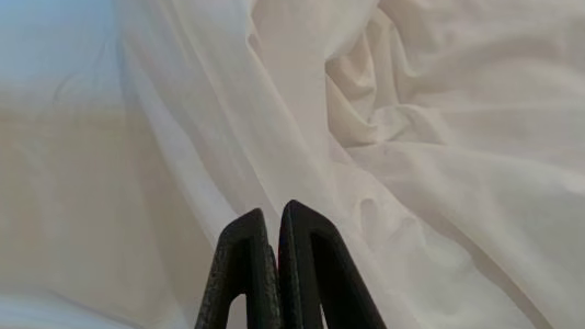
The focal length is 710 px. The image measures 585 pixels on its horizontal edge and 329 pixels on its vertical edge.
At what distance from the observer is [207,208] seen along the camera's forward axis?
0.40 metres

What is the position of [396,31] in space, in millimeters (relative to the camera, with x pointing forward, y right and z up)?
(486, 65, 84)

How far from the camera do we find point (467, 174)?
0.42 metres

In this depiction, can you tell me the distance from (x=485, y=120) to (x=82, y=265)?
334mm

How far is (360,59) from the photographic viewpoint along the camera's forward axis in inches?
18.35

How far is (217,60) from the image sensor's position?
13.77 inches

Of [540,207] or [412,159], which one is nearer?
[540,207]

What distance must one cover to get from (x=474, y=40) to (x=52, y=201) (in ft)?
1.09

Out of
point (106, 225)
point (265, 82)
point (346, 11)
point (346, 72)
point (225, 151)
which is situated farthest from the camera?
point (106, 225)

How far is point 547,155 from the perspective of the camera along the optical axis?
42.0 centimetres

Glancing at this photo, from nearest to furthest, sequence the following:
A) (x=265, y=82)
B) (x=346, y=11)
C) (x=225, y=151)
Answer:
(x=265, y=82)
(x=225, y=151)
(x=346, y=11)

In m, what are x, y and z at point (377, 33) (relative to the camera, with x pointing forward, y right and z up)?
(0.479, 0.052, 0.082)

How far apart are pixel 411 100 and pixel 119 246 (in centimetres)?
25.3

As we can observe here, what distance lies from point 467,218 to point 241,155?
0.441ft

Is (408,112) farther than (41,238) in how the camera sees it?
No

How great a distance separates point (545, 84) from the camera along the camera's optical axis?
1.520 ft

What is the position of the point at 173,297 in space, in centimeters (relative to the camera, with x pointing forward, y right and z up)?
(57.2, -9.7, -10.9)

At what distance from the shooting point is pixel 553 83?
462 millimetres

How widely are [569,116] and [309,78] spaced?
0.16 m

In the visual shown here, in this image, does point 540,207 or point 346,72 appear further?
point 346,72

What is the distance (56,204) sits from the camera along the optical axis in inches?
22.01

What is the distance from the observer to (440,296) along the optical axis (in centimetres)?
40.1

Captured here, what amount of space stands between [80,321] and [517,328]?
1.204ft
